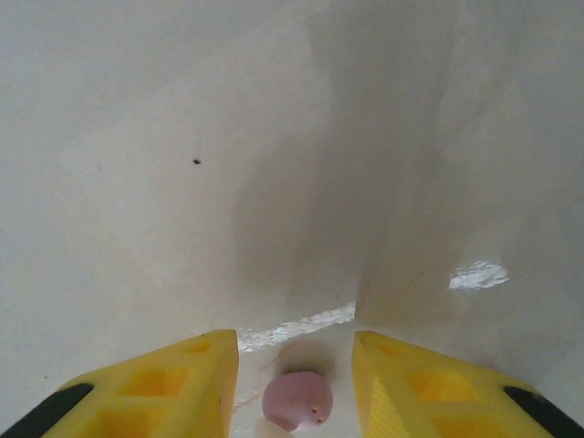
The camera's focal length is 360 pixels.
Checking the spot at pixel (516, 331) against the spot at pixel (251, 413), the one with less depth is the spot at pixel (516, 331).
From the viewpoint of this photo, the spot at pixel (446, 255) is 8.6 centimetres away.
Measured from the camera, the small pink earbud at pixel (298, 399) is 10.2 centimetres away.
